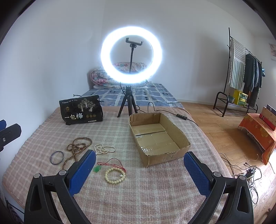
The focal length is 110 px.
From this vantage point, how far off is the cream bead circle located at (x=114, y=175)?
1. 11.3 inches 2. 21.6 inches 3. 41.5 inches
1.
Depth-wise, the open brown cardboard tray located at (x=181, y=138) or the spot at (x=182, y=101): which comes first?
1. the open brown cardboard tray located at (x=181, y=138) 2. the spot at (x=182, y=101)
1.
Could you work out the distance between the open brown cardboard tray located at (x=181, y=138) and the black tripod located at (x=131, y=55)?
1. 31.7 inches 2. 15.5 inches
2.
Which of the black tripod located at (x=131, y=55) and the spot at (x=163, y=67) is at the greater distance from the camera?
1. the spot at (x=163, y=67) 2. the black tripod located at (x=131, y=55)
1.
